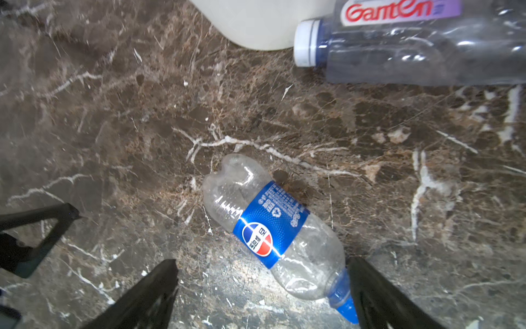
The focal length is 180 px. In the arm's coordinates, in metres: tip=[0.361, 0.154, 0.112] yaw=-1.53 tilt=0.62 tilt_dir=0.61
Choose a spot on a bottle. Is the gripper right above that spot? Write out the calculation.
Bottle: at (426, 42)
Going straight down, the gripper lands at: (281, 239)
Offset right in the picture: about 0.091 m
Offset up in the picture: about 0.120 m
Picture right, in the arm's axes = (cos(yaw), sin(yaw)) = (cos(-1.53), sin(-1.53)) = (0.041, -0.999)
Picture up, in the arm's axes = (-sin(yaw), cos(yaw)) = (0.999, 0.041)
Move = offset right * picture right + offset up * picture up = 0.091 * (0.041, -0.999) + 0.120 * (0.999, 0.041) = (0.124, -0.086) m
New position = tip + move = (0.361, 0.154) + (0.124, -0.086) = (0.485, 0.068) m
Distance to move = sqrt(0.124^2 + (-0.086)^2) = 0.151 m
Lined up (within 0.02 m)? 0.151 >= 0.02, so no
